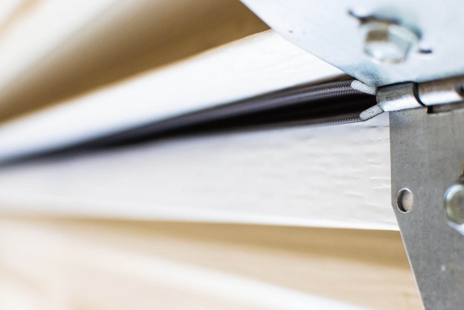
the zinc-plated bolt near (x=388, y=41) measured width: 1.1 cm
camera range to the zinc-plated bolt near (x=388, y=41): 11.2 cm
